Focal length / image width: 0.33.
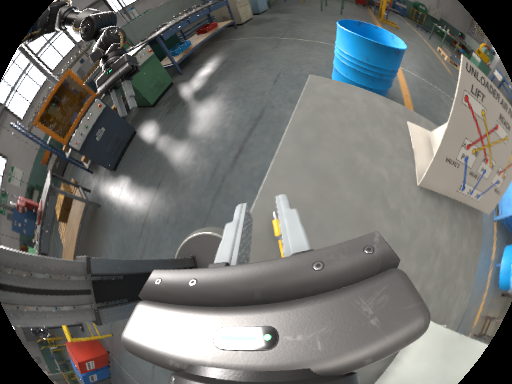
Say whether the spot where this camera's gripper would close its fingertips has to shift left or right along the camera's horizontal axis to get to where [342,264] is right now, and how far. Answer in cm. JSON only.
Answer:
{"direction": "right", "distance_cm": 2.3}

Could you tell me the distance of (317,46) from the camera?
5.557ft

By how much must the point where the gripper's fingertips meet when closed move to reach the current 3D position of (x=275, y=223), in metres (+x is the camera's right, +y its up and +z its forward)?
(0.027, -0.039, 0.132)

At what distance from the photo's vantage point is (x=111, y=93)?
23.7cm

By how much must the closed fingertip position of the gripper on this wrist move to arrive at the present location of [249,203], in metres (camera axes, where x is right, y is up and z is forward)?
(-0.053, -0.066, 1.034)

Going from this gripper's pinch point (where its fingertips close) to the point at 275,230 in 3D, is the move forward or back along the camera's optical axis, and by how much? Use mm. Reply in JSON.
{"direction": "forward", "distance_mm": 130}

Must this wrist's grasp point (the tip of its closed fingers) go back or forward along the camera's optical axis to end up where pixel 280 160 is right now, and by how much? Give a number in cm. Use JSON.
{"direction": "forward", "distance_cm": 18.1}

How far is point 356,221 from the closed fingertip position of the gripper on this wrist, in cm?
21.5

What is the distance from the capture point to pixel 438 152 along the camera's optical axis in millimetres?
182

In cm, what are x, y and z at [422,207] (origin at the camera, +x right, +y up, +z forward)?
(36.2, -3.4, 23.6)

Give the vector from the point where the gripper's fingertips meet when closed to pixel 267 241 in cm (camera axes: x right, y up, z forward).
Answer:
(1.4, -7.3, 13.9)

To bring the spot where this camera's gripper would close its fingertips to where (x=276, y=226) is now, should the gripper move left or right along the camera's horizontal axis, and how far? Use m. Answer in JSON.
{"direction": "right", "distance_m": 0.028}

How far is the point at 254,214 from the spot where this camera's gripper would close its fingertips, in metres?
0.161

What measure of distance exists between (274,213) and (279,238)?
0.045 m

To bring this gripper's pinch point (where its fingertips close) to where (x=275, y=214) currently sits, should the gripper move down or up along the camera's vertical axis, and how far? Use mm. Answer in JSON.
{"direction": "down", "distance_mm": 24}

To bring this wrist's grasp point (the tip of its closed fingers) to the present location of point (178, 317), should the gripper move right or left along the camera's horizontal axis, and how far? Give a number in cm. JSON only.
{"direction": "left", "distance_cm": 3.4}

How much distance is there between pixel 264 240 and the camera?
0.959 feet

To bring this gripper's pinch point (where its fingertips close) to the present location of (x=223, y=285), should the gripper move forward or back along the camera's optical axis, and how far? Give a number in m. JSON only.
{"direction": "back", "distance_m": 0.096}
